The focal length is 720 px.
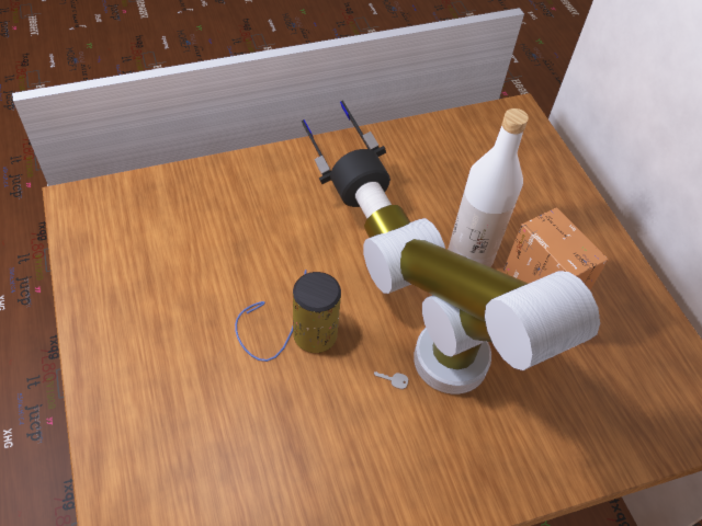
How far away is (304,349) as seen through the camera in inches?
41.35

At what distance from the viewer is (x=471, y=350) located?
3.201 ft

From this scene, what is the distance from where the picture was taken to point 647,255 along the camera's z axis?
131.8cm

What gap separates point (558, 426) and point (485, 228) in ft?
0.979

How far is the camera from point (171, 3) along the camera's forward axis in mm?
2535

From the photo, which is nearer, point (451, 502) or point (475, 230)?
point (451, 502)

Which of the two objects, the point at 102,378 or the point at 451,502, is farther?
the point at 102,378

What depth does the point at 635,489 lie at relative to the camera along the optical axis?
38.55 inches

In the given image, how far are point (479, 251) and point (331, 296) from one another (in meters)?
0.271

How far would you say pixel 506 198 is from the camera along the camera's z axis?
1.015 m

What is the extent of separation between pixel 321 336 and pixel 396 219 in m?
0.197

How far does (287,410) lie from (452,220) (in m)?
0.439

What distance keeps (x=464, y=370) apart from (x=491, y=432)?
91 mm

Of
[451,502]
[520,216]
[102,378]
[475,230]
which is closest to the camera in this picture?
[451,502]

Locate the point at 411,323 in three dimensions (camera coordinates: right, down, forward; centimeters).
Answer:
(9.2, 9.3, 109.8)

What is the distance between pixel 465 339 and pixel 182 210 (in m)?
0.546

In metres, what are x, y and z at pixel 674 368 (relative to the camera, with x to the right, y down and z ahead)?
(0.475, 0.156, 1.081)

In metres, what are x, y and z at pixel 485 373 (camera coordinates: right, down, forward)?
(0.189, 0.155, 1.020)

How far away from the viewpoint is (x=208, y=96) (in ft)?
4.305

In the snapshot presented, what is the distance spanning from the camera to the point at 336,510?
36.42 inches

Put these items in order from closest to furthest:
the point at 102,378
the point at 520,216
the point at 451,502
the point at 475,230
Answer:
1. the point at 451,502
2. the point at 102,378
3. the point at 475,230
4. the point at 520,216

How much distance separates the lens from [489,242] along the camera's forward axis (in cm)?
109.5
